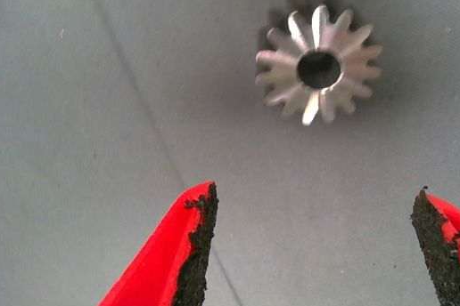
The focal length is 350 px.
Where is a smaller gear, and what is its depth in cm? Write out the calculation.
Position in the image: (318, 66)
Edge pixels: (295, 11), (339, 108)
Size in pixels = √((339 − 295)² + (108 − 11)²) = 107 px
Actual size ≈ 3.9 cm
Distance = focal length × actual size ÷ size in pixels = 350 × 3.9 ÷ 107 = 12.8 cm
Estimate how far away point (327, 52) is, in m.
0.124
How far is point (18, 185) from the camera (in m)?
0.175
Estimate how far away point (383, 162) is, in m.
0.176
